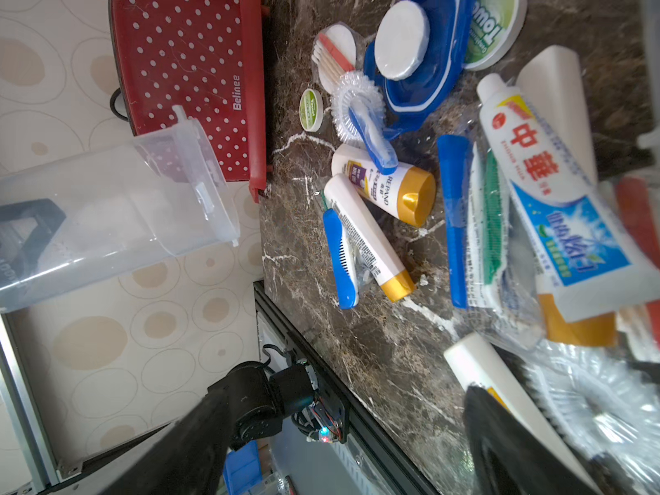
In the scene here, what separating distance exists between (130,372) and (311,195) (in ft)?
1.821

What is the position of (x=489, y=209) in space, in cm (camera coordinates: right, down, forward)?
(8.1, -1.8, 13.5)

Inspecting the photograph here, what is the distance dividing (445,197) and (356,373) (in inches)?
10.65

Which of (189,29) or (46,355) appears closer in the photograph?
(189,29)

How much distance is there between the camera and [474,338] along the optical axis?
0.185m

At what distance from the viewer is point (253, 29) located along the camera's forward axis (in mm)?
390

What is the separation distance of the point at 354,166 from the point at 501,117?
149 millimetres

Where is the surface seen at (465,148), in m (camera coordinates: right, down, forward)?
(0.078, -0.053, 0.153)

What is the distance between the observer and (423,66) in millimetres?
198

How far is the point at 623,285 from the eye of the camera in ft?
0.272

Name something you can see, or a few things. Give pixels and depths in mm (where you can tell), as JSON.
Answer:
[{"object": "toothpaste tube", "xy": [552, 192], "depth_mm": 98}, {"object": "clear jar", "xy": [94, 218]}]

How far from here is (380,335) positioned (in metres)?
0.302

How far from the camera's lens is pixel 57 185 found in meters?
0.151

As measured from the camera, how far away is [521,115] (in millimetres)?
109

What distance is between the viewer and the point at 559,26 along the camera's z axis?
0.135 meters

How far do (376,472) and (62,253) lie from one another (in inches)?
14.84

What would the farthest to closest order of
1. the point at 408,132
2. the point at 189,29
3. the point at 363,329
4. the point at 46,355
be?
the point at 46,355
the point at 189,29
the point at 363,329
the point at 408,132

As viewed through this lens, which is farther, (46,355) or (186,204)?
(46,355)
